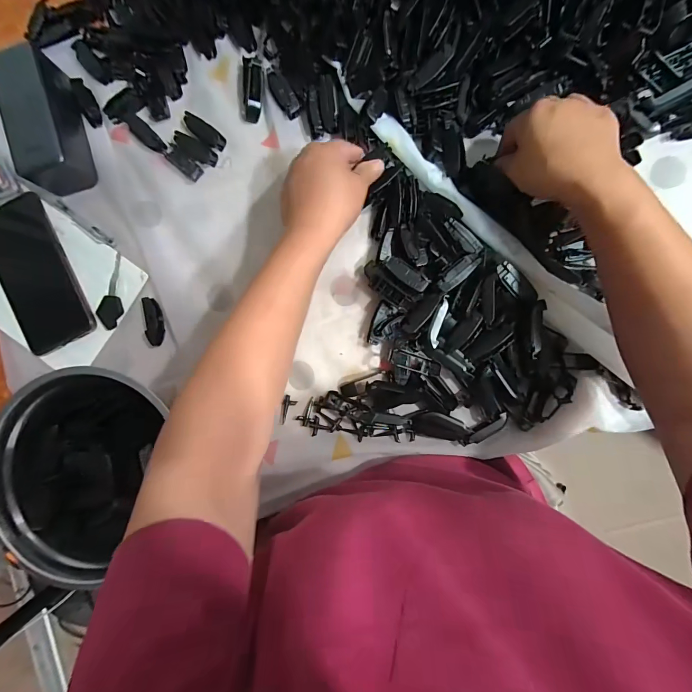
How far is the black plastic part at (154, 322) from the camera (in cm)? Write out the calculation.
Edges: (151, 297), (156, 347)
Physical span parallel to the image plane: about 5.5 cm
Apparent span = sqrt((156 - 151)^2 + (347 - 297)^2) = 50 px
Focal length: about 350 px
Depth = focal length * physical span / apparent span = 350 * 5.5 / 50 = 38.5 cm
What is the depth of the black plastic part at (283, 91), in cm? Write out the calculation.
Edges: (267, 69), (298, 116)
Physical span parallel to the image plane: about 6.0 cm
Apparent span = sqrt((298 - 267)^2 + (116 - 69)^2) = 56 px
Depth = focal length * physical span / apparent span = 350 * 6.0 / 56 = 37.5 cm
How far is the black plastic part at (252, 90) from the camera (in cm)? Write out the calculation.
Edges: (252, 57), (252, 123)
Physical span parallel to the image plane: about 7.1 cm
Apparent span = 123 - 57 = 66 px
Depth = focal length * physical span / apparent span = 350 * 7.1 / 66 = 37.7 cm
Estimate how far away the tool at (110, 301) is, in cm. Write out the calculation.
Edges: (120, 254), (97, 318)
Physical span parallel to the image plane: about 7.5 cm
Apparent span = sqrt((120 - 97)^2 + (318 - 254)^2) = 68 px
Depth = focal length * physical span / apparent span = 350 * 7.5 / 68 = 38.6 cm
